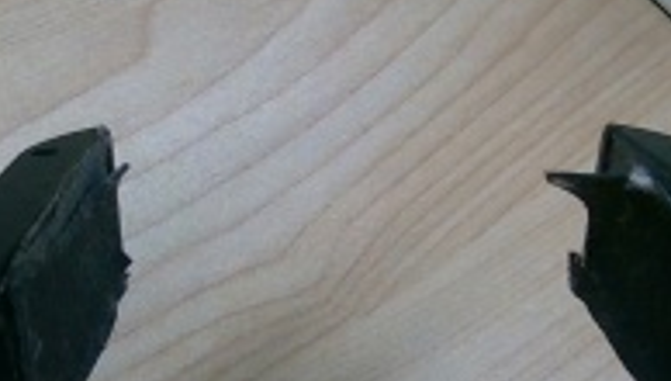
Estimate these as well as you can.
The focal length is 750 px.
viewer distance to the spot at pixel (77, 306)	8.6 cm.
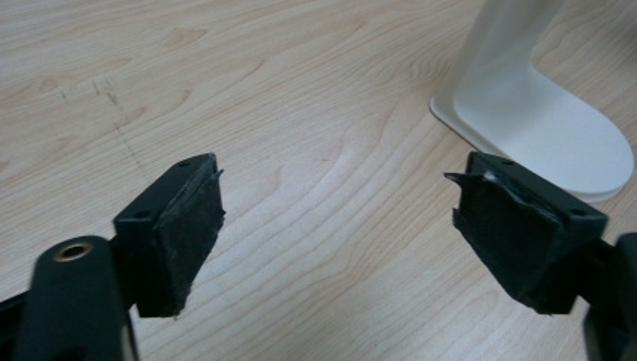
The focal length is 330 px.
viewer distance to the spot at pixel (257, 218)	18.7 cm.
